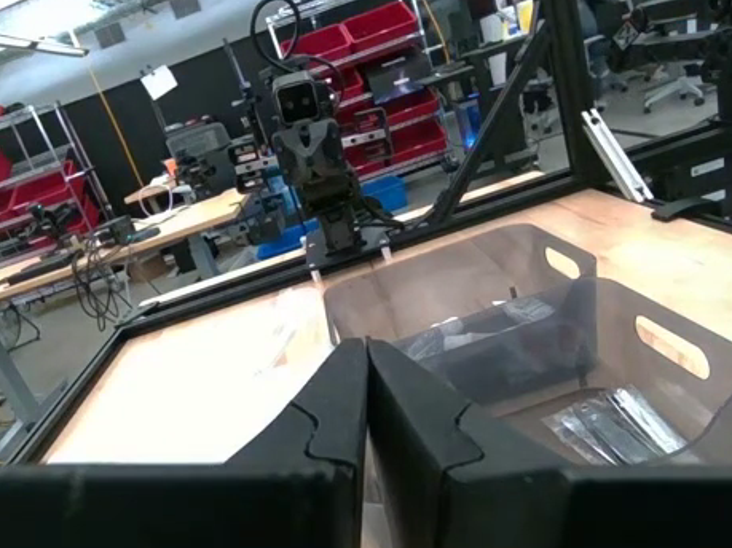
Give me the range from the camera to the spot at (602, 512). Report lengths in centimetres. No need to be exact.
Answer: 4 centimetres
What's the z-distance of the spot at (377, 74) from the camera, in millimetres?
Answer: 4378 millimetres
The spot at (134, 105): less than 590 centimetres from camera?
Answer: Yes
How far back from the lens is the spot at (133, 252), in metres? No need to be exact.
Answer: 2.00 metres
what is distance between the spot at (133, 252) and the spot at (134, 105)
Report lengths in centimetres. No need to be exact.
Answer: 272 centimetres
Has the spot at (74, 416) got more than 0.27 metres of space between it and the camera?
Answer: Yes
